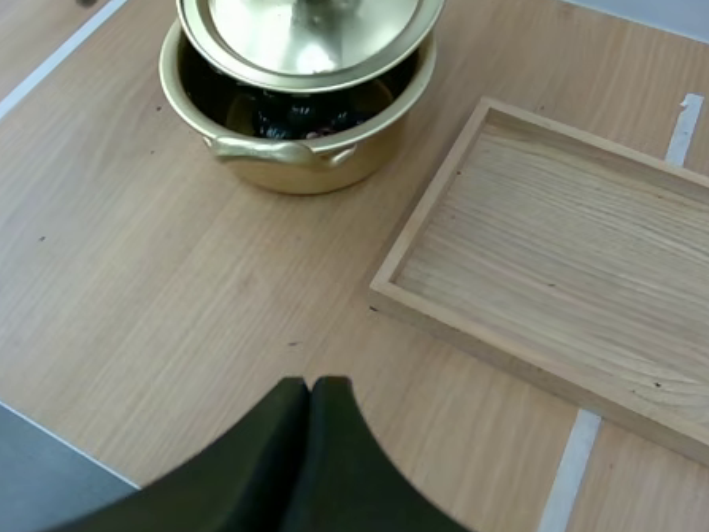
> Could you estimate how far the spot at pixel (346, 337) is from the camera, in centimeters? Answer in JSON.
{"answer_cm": 35.2}
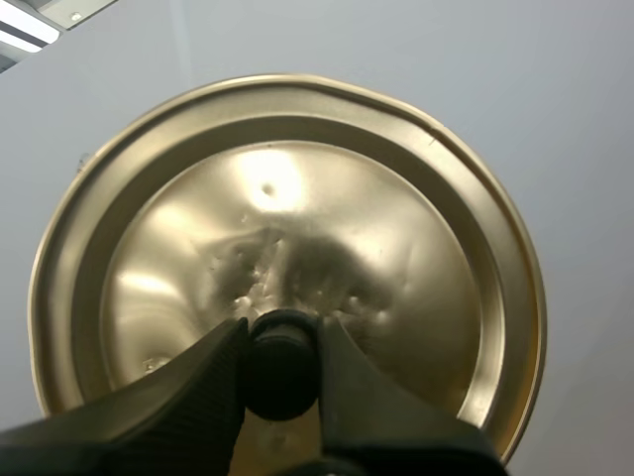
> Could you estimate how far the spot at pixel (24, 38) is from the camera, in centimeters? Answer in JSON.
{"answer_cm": 77.4}
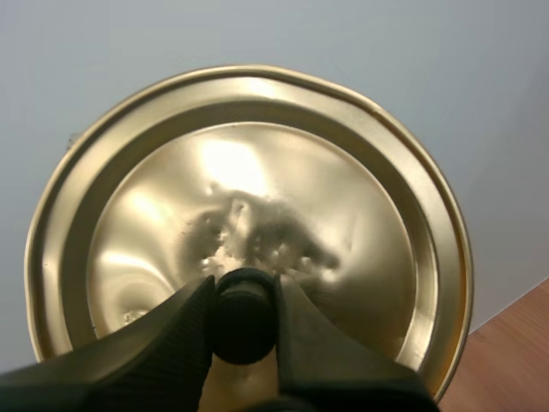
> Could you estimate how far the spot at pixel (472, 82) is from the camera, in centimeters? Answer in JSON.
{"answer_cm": 34.7}
